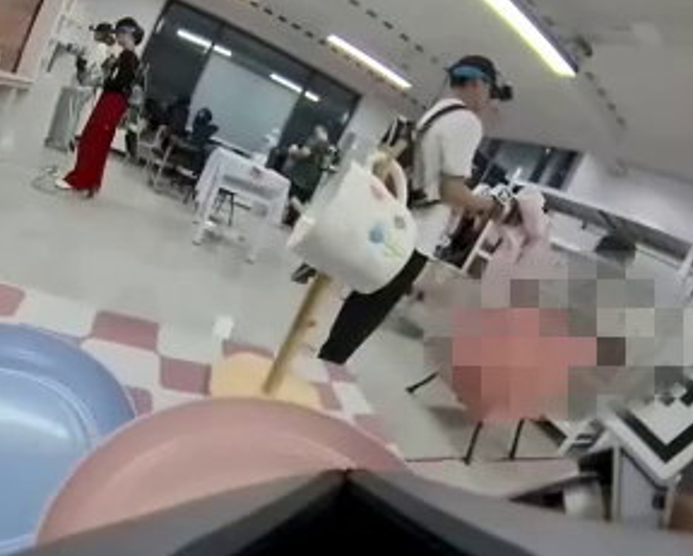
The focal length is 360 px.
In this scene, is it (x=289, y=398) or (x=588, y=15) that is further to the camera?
(x=588, y=15)

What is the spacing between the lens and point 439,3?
282.6 centimetres

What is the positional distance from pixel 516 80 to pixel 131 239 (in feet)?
13.04

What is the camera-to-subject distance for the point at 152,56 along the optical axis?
4.13 metres

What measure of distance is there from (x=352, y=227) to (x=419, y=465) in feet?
5.31

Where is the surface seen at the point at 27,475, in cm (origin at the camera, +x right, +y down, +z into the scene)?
(-24.0, 14.7, 19.4)

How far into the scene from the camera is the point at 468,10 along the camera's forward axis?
273.9cm

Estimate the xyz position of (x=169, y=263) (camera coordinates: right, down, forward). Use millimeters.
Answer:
(-1189, -105, 2281)

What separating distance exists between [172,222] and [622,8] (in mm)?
3821

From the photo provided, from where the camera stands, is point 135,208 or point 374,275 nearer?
point 374,275

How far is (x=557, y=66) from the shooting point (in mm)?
2266

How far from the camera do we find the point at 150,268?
2.09 metres

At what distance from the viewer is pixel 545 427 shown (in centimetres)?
266.6

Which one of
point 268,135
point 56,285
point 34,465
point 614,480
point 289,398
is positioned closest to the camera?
point 614,480

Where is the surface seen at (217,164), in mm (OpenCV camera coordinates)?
(-1032, -923, 2764)

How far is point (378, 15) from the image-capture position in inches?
137.85

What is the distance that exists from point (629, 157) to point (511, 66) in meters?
1.61

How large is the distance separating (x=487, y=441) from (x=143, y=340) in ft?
7.27

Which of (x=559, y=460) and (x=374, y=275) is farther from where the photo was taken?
(x=559, y=460)

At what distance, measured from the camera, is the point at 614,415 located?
16.7 cm

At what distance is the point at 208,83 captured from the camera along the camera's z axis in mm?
4398

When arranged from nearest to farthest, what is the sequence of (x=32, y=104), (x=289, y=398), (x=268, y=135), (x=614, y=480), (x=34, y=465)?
(x=614, y=480) → (x=34, y=465) → (x=289, y=398) → (x=32, y=104) → (x=268, y=135)

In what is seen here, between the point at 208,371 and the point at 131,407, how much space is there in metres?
0.16
